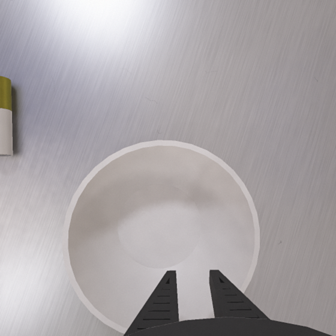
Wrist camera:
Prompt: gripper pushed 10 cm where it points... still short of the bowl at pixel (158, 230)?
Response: No.

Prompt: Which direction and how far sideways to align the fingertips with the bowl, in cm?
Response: 1.7 to the left

